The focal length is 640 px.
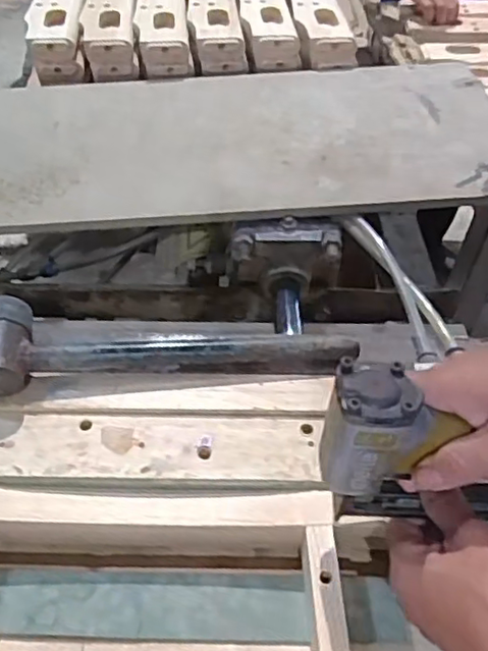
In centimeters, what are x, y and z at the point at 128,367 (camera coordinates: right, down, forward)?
(-10.1, 3.6, 55.5)

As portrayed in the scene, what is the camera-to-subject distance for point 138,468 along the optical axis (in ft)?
1.677

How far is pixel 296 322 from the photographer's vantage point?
0.705 m

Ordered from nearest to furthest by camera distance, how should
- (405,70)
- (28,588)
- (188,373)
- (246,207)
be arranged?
(28,588)
(188,373)
(246,207)
(405,70)

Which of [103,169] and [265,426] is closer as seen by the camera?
[265,426]

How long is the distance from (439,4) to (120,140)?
2.358ft

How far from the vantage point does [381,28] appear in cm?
127.0

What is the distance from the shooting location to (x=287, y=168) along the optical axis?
701 millimetres

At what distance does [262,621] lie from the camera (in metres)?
0.490

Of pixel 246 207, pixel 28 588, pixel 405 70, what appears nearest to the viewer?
pixel 28 588

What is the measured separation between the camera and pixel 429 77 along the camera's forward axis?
32.49 inches

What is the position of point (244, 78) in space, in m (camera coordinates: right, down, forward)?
(0.000, -0.323, 0.820)

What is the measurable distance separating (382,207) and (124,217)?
0.267m

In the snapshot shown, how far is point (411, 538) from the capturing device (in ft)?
1.470

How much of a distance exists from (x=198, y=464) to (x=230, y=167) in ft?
1.106

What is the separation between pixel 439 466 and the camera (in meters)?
0.410

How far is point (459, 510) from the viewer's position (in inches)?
17.15

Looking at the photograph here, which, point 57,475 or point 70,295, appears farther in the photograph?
point 70,295

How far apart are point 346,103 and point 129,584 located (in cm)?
58.8

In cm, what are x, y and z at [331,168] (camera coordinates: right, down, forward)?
(9.6, -17.4, 70.5)

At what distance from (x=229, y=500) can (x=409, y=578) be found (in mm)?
143

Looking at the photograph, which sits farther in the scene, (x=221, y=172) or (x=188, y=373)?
(x=221, y=172)

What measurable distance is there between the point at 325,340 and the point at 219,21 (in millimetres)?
555
